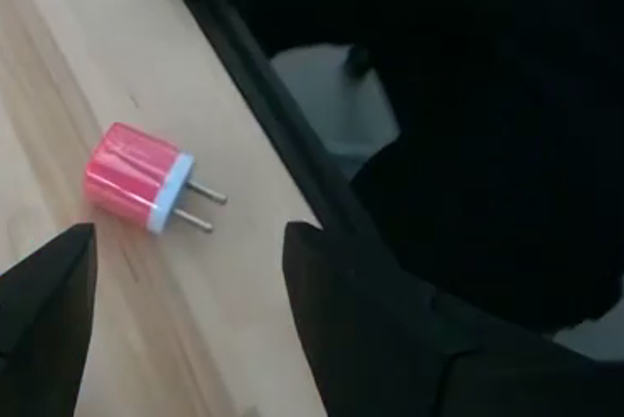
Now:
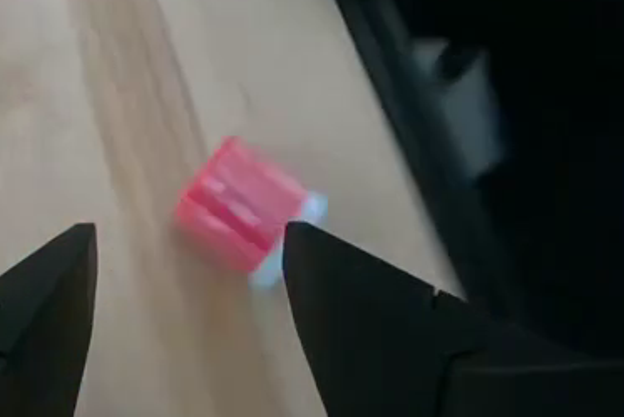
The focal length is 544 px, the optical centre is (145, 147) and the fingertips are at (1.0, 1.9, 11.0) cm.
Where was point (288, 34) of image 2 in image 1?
[158, 44]
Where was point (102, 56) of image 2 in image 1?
[13, 82]
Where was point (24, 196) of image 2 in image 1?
out of view
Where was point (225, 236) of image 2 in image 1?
[121, 193]
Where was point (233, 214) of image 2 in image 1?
[126, 177]
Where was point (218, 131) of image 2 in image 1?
[109, 120]
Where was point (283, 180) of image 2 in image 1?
[160, 145]
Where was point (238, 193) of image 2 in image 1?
[127, 161]
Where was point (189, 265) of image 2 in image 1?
[105, 228]
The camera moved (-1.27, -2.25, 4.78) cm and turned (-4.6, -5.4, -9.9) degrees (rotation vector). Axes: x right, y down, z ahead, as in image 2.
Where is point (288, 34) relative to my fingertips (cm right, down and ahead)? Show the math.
Match in image 1: (158, 44)
Lens distortion: small
With the camera's turn undone = (158, 44) rotated by (4.6, 5.4, 9.9) degrees = (232, 5)
Parallax in x = 232 − 288 = -56 px
Pixels from centre = 232 − 145 = 87 px
Depth = (focal length × move right − pixels from centre × move ahead) / parallax = (544 × (-1.27) − 87 × 4.78) / (-56) = (-690.88 − 415.86) / (-56) = -1106.74 / (-56) = 19.8 cm
Right of the camera = (x − centre x) × depth / focal length = (288 − 145) × 19.8 / 544 = 5.2 cm
Down from the camera = (y − centre y) × depth / focal length = (34 − 147) × 19.8 / 544 = -4.1 cm
From the fingertips = (right, down, depth) − fingertips = (5.2, -4.1, 19.8) − (1.0, 1.9, 11.0) = (4.2, -6.0, 8.8) cm
Is that point where the fingertips would close? no
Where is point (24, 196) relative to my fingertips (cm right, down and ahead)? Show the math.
Match in image 1: out of view, so can't triangulate
Estimated depth ≈ 17.0 cm
Right of the camera = (x − centre x) × depth / focal length = (24 − 145) × 17.0 / 544 = -3.8 cm
Down from the camera = (y − centre y) × depth / focal length = (196 − 147) × 17.0 / 544 = 1.5 cm
From the fingertips = (right, down, depth) − fingertips = (-3.8, 1.5, 17.0) − (1.0, 1.9, 11.0) = (-4.8, -0.4, 6.0) cm
Is that point where the fingertips would close? no
